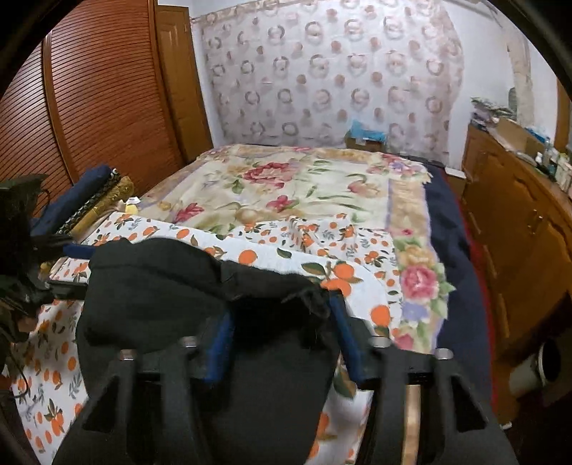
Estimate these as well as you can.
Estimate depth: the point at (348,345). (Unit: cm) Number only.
7.7

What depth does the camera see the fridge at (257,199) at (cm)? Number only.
Fridge not visible

